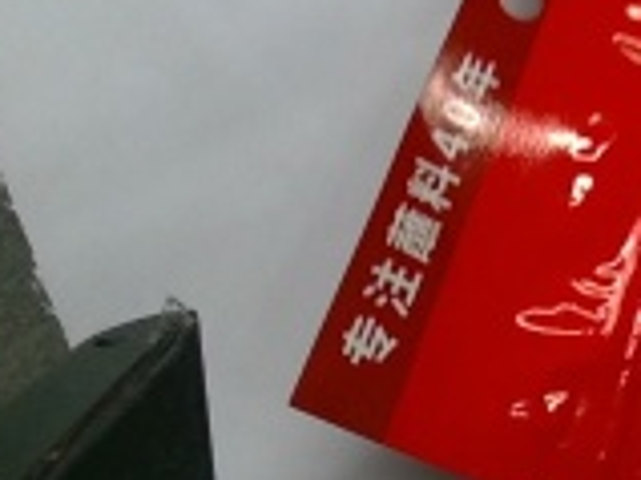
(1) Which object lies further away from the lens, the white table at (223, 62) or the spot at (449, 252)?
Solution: The white table at (223, 62) lies farther out.
